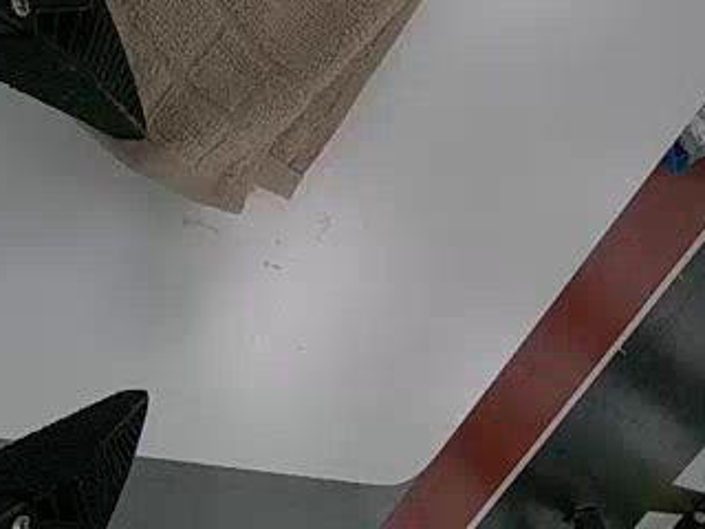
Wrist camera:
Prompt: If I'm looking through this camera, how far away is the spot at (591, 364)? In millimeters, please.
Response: Maybe 2696 mm.

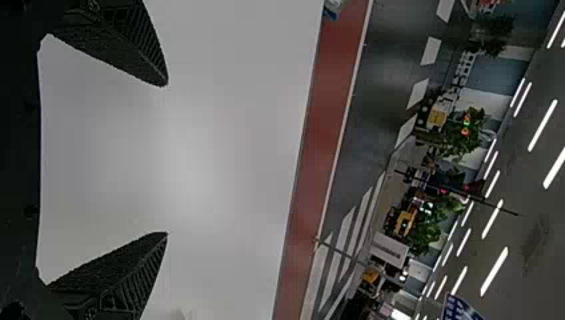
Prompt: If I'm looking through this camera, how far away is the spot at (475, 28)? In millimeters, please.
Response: Maybe 11444 mm.

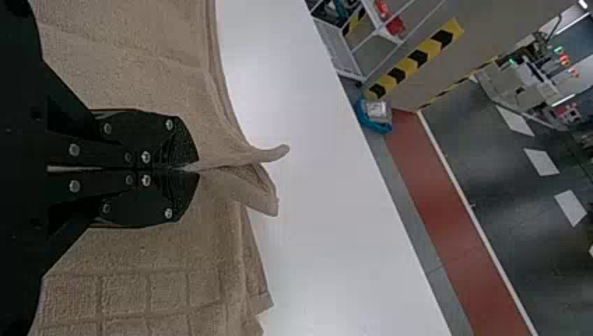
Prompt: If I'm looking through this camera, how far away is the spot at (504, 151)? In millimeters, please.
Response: Maybe 4584 mm.

